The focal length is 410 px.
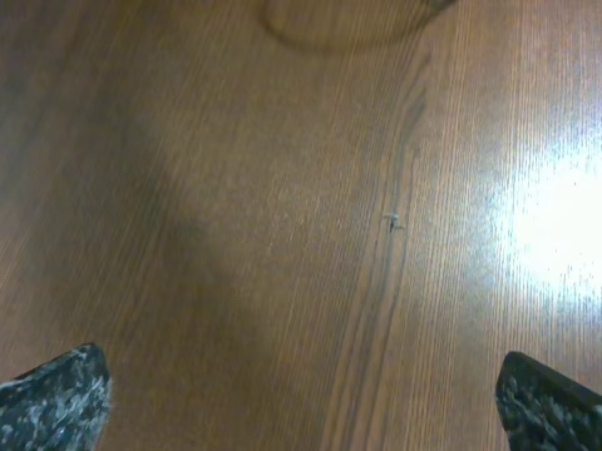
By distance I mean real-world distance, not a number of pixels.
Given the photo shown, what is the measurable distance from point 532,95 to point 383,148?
0.134 meters

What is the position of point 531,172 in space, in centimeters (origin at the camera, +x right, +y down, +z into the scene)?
(17.4, -4.0, 30.2)

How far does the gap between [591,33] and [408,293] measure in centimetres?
29.1

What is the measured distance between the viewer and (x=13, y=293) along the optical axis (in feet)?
0.951

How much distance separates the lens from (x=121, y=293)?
285 mm

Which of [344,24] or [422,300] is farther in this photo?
[344,24]

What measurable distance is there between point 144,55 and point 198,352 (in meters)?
0.263

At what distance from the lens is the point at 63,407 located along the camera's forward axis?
78mm

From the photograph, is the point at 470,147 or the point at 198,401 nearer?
the point at 198,401

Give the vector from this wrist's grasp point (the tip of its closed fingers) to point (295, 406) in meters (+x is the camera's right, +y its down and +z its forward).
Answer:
(-0.005, 0.079, 0.158)

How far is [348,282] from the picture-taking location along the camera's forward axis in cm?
27.9

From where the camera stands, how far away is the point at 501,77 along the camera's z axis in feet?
1.101

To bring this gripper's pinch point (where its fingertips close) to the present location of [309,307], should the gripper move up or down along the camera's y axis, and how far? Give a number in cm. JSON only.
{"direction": "down", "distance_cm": 2.1}

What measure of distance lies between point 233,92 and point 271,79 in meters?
0.034

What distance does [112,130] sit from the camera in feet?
1.103

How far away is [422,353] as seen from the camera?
0.260 m

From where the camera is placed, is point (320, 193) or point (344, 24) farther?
point (344, 24)

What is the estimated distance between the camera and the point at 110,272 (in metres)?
0.292

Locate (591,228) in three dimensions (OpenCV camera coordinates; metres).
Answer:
(0.208, 0.002, 0.284)

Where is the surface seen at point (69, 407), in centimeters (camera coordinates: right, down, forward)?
(-4.5, 3.6, 8.0)

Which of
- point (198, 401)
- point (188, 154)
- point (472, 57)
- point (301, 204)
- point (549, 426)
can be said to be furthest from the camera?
point (472, 57)

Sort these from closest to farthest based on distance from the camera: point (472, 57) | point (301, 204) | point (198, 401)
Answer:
1. point (198, 401)
2. point (301, 204)
3. point (472, 57)

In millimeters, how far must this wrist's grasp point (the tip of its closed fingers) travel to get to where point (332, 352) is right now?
176

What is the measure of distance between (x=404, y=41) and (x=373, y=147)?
11.2cm

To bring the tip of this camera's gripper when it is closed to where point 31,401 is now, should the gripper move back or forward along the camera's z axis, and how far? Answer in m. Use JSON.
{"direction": "back", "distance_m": 0.026}

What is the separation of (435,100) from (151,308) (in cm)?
27.0

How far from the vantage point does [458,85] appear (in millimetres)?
335
